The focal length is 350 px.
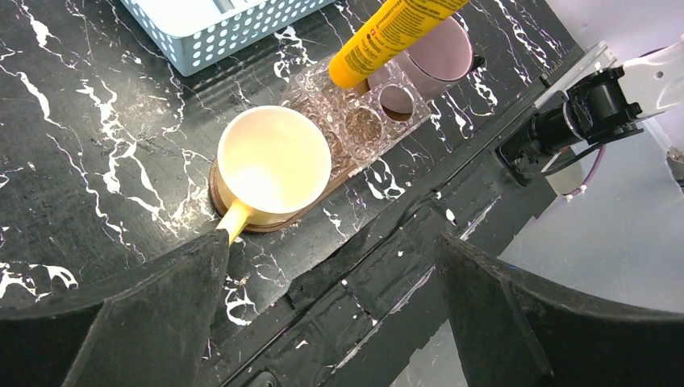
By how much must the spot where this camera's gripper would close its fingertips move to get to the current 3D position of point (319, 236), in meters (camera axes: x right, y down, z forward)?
(-0.015, 0.026, 0.231)

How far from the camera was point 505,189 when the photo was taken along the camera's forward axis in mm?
493

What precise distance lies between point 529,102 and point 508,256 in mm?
261

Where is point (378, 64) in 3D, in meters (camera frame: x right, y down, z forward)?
(0.031, -0.094, 0.248)

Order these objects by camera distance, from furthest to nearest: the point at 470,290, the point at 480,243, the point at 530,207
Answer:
the point at 530,207 > the point at 480,243 > the point at 470,290

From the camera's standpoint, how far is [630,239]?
21.99 inches

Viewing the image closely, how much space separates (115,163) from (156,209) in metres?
0.057

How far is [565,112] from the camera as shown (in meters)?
0.467

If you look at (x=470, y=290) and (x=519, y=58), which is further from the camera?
(x=519, y=58)

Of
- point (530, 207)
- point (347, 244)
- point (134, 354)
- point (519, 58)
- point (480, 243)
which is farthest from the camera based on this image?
point (519, 58)

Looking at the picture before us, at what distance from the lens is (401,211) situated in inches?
16.86

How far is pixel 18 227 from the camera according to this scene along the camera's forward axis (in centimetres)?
29.0

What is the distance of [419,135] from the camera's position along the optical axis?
459mm

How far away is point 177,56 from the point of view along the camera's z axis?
330 mm

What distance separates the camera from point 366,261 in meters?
0.397

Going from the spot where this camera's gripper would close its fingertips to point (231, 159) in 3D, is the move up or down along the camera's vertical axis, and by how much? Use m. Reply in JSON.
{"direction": "up", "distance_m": 0.044}

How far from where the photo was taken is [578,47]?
25.16 inches

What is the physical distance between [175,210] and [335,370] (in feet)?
0.744

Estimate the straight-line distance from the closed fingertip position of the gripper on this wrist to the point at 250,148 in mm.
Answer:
127

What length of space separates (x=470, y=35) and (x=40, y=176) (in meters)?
0.578

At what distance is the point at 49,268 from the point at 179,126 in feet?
0.552

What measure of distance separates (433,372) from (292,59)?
39.9cm

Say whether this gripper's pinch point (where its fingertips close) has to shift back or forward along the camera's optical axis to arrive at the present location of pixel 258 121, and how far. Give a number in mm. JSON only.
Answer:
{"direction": "forward", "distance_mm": 103}

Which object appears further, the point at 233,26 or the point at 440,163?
the point at 440,163

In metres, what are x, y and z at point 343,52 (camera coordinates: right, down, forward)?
(0.006, -0.107, 0.259)

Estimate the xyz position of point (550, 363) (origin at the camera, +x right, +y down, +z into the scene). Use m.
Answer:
(0.044, 0.034, 0.071)

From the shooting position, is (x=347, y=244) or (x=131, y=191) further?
(x=347, y=244)
